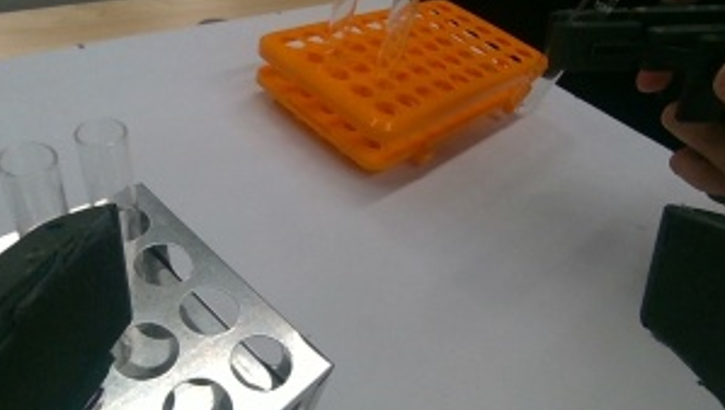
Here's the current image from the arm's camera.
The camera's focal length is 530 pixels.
nearest to cam (the point at 396,340|the point at 13,158) = The point at 13,158.
the point at 459,173 camera distance = 0.394 m.
distance the point at 13,158 to the point at 534,207 = 0.335 m.
nearer item, the point at 677,367 vs the point at 692,27 = The point at 692,27.
Euclidean distance the point at 459,173 to the point at 396,340 = 0.166 m.
viewer distance to the point at 294,134 = 0.372 m.
depth of the point at 534,207 = 0.389 m.
